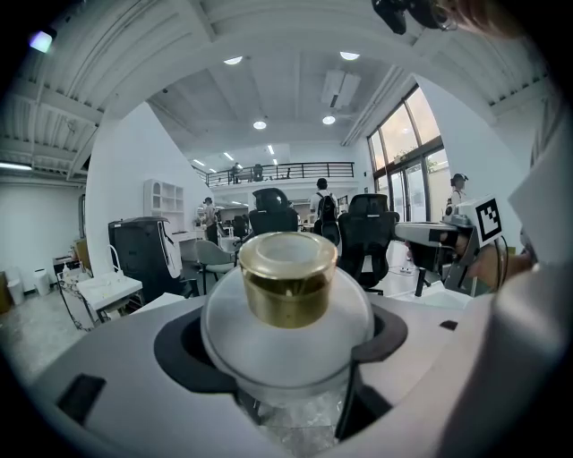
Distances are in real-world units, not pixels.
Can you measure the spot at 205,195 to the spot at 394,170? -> 6.55 m
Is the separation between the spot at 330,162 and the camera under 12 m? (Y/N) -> Y
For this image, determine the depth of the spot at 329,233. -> 2.22 m
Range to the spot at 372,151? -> 4.91 m
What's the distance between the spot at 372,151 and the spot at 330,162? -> 1.97 m
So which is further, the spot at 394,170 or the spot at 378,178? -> The spot at 378,178
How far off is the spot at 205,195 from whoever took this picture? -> 4.09 m
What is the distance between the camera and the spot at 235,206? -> 6.86 m
